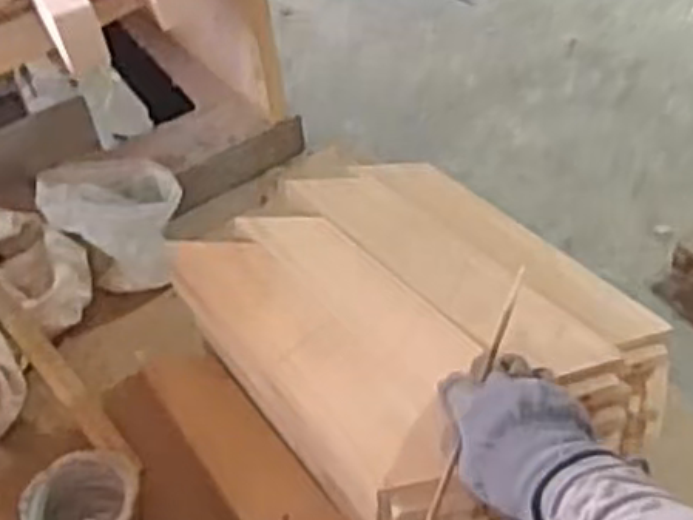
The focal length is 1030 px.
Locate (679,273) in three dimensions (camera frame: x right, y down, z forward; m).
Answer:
(0.569, 0.024, 1.717)

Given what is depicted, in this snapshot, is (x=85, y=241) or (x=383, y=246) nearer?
(x=383, y=246)

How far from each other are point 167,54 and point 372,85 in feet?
3.642

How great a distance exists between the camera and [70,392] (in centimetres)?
84.3

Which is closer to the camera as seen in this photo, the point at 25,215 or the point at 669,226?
the point at 25,215

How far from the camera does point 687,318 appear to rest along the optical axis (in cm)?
174.2

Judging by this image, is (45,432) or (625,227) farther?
(625,227)

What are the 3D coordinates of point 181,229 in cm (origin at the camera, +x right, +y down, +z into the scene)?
(-16.5, -3.2, 104.7)

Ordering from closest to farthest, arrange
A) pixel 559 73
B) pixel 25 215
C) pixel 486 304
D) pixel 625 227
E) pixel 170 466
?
pixel 486 304, pixel 170 466, pixel 25 215, pixel 625 227, pixel 559 73

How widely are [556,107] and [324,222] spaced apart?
4.418 ft

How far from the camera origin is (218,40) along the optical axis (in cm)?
99.2

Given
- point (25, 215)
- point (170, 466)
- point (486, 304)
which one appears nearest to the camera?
point (486, 304)

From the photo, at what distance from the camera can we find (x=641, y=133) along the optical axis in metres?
1.964

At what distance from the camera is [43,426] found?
33.91 inches

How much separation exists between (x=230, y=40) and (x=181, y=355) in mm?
312

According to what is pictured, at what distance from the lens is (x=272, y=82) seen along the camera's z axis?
38.86 inches

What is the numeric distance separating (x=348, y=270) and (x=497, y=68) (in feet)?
4.848

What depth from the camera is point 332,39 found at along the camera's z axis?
2317 millimetres

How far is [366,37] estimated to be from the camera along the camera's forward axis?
2300mm

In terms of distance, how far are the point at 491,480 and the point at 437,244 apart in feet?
0.769

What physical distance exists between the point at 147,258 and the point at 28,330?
4.59 inches

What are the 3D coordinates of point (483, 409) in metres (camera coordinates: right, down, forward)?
(0.080, 0.087, 0.597)

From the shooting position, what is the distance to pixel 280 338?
0.734 metres
